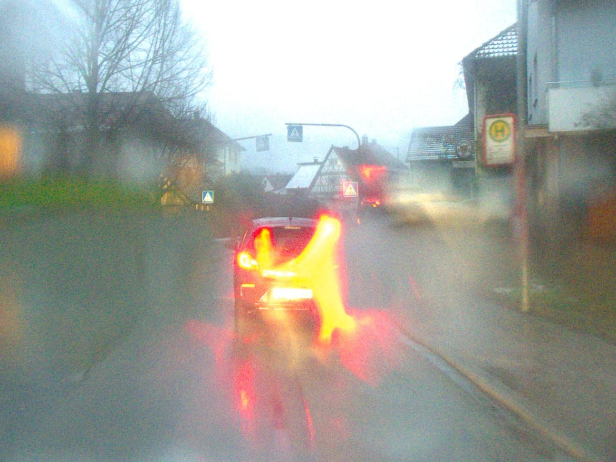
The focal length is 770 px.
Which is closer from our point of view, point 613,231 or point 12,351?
point 12,351

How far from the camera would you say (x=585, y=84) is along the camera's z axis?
66.1 feet

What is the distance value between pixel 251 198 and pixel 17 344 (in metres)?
50.1

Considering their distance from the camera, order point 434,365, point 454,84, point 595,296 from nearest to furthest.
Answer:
point 434,365 < point 595,296 < point 454,84

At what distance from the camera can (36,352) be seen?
828 cm

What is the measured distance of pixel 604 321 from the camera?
9697 mm

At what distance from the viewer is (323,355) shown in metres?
9.94

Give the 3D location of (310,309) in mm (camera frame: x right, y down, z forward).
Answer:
(24, 975, 10038)

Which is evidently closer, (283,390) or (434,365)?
(434,365)

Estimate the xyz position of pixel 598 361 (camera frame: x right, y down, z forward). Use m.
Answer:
(2.95, 1.27, 8.01)

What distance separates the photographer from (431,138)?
67.7m

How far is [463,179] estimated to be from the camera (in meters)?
41.9

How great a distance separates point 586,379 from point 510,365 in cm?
94

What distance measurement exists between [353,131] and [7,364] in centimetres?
3444

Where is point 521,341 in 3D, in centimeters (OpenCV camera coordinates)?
(251, 124, 926)

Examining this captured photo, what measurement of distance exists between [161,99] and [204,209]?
81.4ft

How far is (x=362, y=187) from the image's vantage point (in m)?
41.2

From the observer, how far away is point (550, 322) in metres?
10.7

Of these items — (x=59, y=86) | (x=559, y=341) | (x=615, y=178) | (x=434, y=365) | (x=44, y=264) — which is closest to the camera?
(x=434, y=365)

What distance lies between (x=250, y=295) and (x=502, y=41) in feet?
92.1

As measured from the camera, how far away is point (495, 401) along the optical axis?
22.9 ft

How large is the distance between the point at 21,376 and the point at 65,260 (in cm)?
1159

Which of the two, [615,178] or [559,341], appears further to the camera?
[615,178]
